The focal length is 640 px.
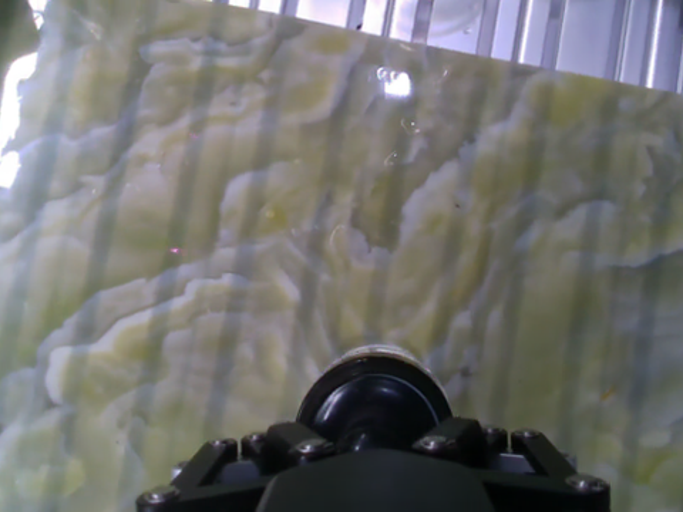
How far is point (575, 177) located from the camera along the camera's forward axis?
1.240 feet

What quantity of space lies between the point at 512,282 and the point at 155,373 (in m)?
0.21

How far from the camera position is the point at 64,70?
15.12 inches

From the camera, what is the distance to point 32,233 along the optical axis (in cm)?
37.9

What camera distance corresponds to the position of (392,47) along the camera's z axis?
1.259 feet

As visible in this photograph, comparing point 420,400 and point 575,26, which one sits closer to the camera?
point 420,400

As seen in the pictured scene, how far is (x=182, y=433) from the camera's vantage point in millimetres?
372

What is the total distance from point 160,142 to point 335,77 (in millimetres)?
109

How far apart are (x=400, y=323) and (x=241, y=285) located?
0.312ft

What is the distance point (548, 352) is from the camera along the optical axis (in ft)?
1.22

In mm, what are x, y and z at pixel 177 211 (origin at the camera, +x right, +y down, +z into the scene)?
(-95, -26, 379)

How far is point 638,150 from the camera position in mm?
379

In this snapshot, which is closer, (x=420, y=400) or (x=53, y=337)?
(x=420, y=400)

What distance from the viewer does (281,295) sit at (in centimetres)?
37.6

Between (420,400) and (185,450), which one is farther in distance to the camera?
(185,450)

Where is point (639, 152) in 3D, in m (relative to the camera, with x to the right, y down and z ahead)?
(0.180, -0.062, 0.379)

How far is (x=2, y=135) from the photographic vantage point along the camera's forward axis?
0.38 metres

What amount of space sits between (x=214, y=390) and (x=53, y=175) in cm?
15.3

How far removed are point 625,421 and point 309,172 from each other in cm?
23.6

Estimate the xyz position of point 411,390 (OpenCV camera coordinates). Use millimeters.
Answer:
(25, 47, 224)

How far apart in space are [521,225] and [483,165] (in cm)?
4.2
